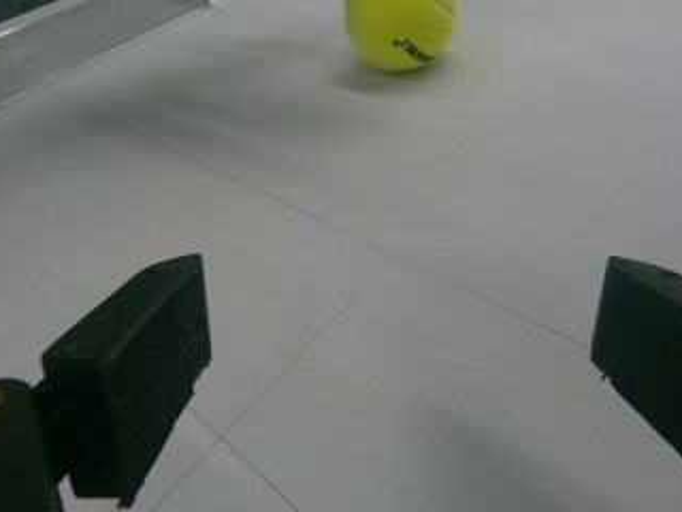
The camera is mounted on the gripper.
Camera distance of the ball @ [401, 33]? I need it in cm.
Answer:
25.8 centimeters
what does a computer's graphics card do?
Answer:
it handles drawing the images that show up on the screen.
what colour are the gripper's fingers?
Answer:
they're black.
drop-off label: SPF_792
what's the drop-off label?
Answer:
the drop-off label is SPF_792.
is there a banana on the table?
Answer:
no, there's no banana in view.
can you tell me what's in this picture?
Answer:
a tennis ball sits on a pale surface marked with thin lines, with two dark gripper fingers in front and part of a see-through or silvery object in the top left corner.
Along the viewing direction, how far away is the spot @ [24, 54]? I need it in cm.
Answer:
41.5 centimeters
